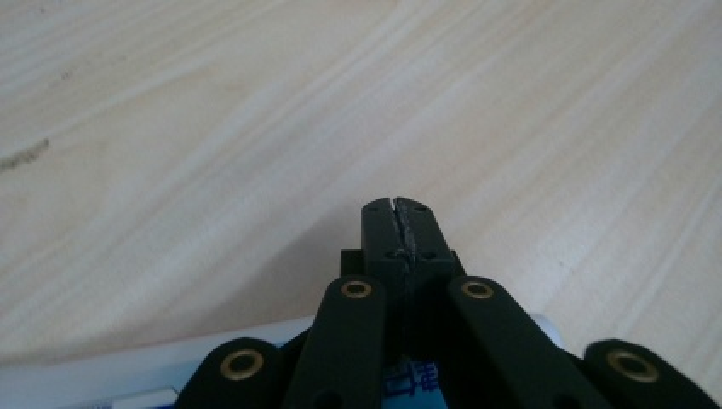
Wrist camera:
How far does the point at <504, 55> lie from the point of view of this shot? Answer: 0.160 meters
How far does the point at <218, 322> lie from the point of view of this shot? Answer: 0.116 meters
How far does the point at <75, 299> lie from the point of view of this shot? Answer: 0.114 meters
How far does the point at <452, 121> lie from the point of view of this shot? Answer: 0.147 meters
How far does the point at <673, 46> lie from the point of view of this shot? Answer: 0.171 meters
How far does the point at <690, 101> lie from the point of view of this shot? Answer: 0.162 meters
